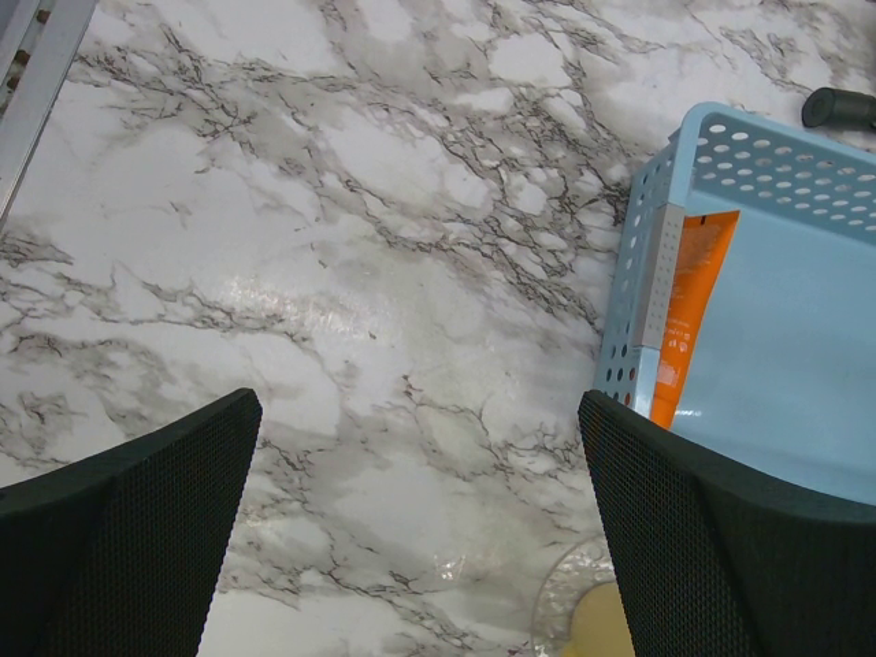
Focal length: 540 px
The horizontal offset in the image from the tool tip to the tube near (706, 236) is 172 mm right.
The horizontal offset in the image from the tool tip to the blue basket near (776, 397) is 246 mm right.
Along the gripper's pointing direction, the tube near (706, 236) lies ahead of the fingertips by 180 mm.
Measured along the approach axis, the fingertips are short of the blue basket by 128 mm.
